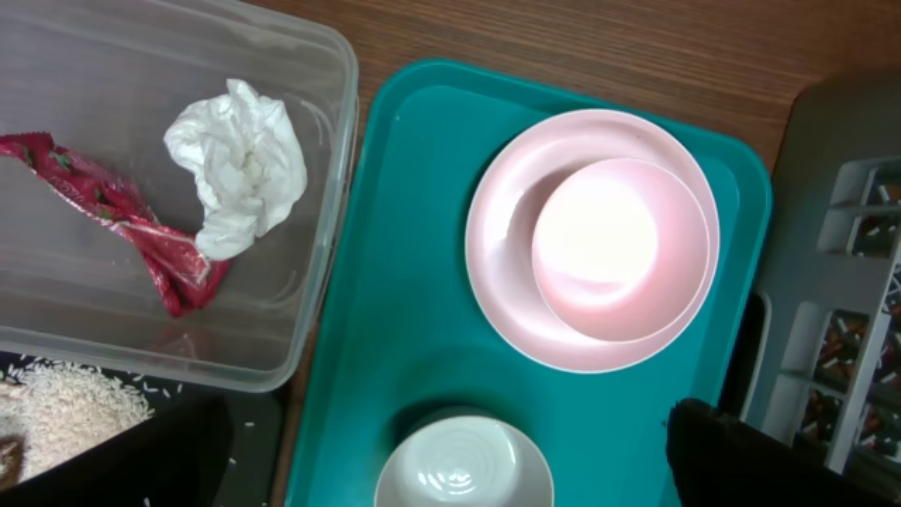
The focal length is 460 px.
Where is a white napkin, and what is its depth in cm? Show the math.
Location: (240, 157)
Opposite edges: (217, 96), (260, 236)
Size in pixels = sqrt((260 - 217)**2 + (236 - 96)**2) = 146 px
Real size ~ 8.9 cm
Distance from the camera = focal length * real size / size in pixels = 460 * 8.9 / 146 = 28.0 cm
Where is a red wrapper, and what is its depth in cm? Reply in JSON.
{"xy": [127, 226], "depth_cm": 27.4}
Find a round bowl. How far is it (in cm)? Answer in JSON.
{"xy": [621, 240], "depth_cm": 34.0}
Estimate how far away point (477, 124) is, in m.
0.33
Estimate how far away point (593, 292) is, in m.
0.34
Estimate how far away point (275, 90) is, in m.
0.31
